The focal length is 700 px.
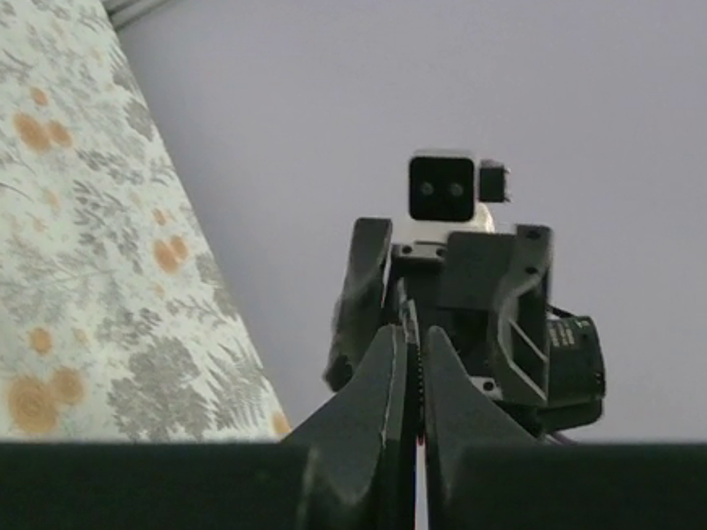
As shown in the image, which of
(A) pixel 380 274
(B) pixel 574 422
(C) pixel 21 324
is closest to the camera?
(A) pixel 380 274

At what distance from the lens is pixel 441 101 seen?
0.864 metres

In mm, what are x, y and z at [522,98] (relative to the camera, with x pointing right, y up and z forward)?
(209, 206, 837)

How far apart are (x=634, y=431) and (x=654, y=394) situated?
2.00 inches

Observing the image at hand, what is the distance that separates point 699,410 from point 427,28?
1.879 ft

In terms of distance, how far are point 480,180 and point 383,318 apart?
0.386ft

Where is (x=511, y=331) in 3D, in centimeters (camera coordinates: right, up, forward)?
(7.4, -3.1, 32.0)

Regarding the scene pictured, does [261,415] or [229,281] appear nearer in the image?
[261,415]

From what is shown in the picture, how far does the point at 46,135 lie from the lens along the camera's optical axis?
2.183ft

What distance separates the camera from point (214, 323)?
795mm

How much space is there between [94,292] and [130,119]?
285 millimetres

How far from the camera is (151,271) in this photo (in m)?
0.726

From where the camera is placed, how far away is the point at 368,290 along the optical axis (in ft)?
1.128

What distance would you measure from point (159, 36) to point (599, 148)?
1.945 feet

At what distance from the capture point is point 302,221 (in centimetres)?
91.4

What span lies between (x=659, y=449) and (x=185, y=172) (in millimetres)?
932

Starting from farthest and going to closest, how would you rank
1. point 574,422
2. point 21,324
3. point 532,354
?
point 21,324 → point 574,422 → point 532,354

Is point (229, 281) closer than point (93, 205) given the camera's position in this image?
No

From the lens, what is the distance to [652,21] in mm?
790

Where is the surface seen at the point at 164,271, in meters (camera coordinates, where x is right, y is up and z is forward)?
(-0.193, -0.006, 0.748)

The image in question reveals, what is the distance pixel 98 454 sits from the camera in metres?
0.036

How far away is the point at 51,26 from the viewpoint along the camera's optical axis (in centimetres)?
75.8
